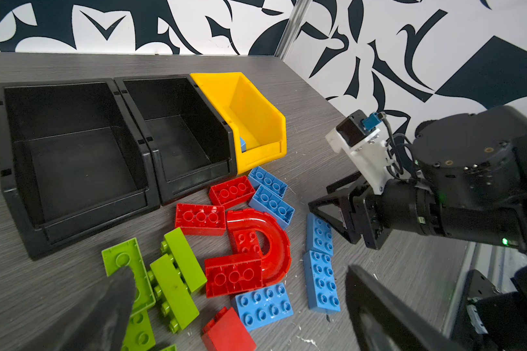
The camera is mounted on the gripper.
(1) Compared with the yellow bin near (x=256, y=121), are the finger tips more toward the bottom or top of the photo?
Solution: bottom
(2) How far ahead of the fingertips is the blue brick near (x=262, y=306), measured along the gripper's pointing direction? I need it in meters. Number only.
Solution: 0.085
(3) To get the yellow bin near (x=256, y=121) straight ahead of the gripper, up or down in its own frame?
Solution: down
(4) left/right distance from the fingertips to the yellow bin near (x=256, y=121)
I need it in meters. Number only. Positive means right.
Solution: +0.044
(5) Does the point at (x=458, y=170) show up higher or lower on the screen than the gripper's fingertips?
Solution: higher
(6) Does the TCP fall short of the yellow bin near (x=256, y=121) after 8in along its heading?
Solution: yes
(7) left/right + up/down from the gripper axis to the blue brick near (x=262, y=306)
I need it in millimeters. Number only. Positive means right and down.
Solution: [+31, +163]
